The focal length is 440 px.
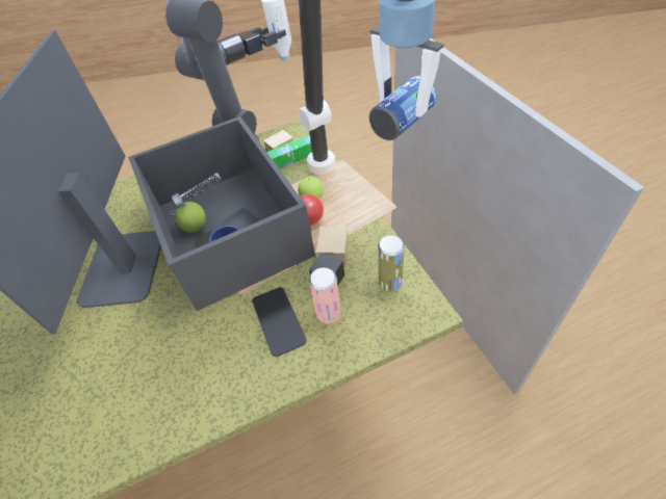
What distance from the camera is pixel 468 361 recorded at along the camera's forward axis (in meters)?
1.644

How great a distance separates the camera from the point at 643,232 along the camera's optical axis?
77.04 inches

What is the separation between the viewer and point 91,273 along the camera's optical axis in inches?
42.10

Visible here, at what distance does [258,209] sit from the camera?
46.18 inches

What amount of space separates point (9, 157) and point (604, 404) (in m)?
1.791

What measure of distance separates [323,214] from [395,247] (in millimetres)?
317

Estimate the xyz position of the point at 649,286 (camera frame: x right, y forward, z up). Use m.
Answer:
(1.282, 1.780, -0.149)

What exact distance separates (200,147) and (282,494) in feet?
3.616

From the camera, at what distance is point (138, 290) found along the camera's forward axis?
102.4cm

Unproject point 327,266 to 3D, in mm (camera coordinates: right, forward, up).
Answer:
(-13, 963, -38)

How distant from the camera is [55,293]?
0.821 m

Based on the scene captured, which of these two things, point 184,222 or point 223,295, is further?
point 184,222

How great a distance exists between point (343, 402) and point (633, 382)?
1.018m

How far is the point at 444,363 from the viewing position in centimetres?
164.6

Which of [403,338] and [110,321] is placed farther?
[110,321]

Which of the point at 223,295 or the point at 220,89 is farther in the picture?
the point at 220,89

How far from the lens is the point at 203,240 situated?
110.6cm
